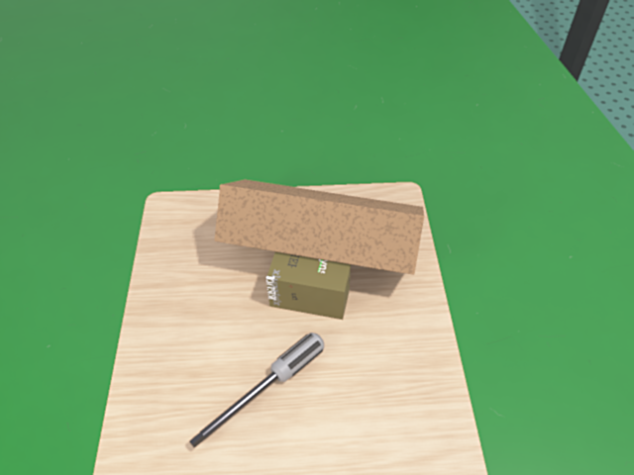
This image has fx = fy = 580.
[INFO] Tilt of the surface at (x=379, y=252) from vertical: 40 degrees
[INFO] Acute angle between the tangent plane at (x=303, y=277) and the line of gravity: 90 degrees
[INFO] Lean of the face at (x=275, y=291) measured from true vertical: 0 degrees
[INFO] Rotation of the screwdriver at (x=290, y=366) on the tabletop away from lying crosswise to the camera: 43 degrees
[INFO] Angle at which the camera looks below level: 50 degrees
